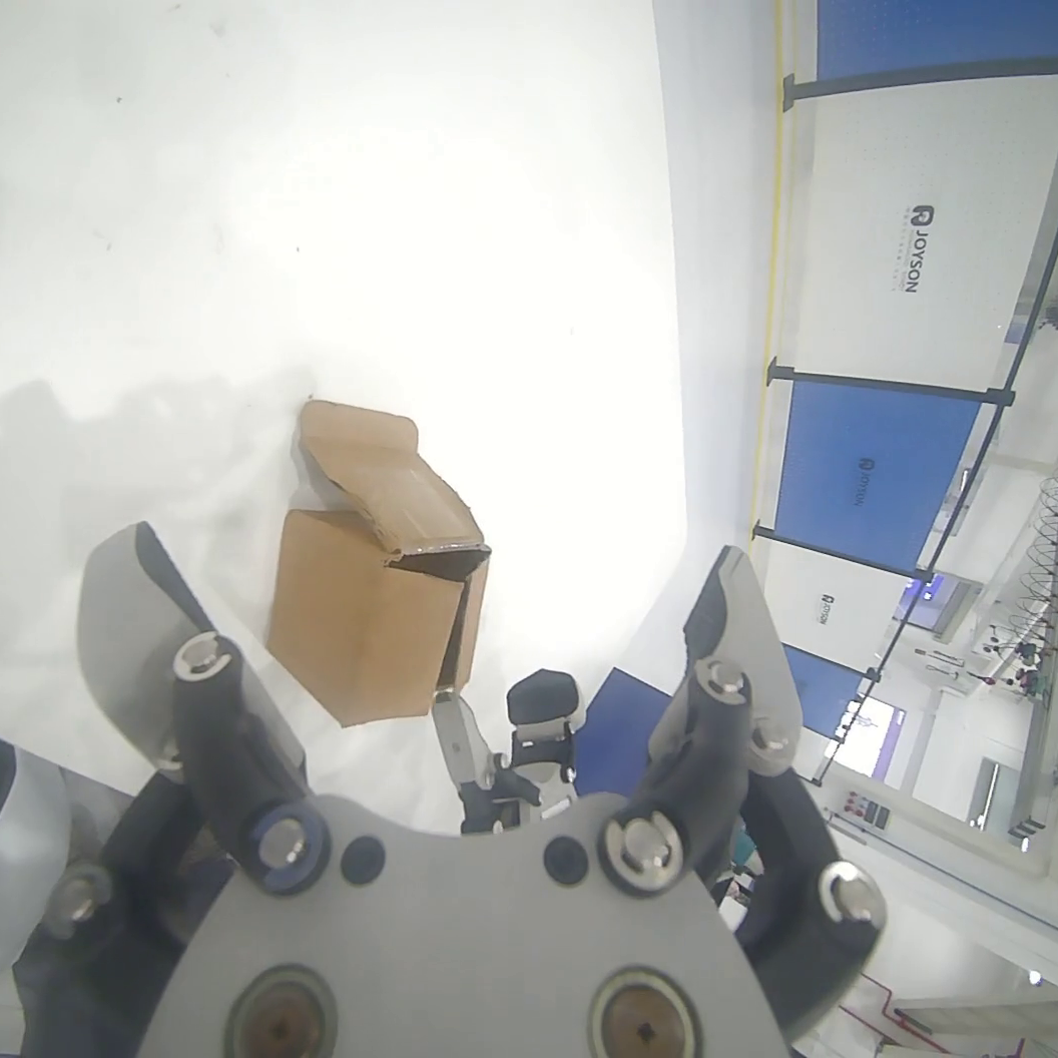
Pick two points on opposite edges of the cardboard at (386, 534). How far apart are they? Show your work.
Real size ≈ 16.9 cm
Opposite edges: (358, 723), (404, 418)
Apparent size = √((404 - 358)² + (723 - 418)²) = 308 px
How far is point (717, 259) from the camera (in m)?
2.047
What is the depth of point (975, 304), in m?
2.038
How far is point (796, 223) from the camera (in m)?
2.373
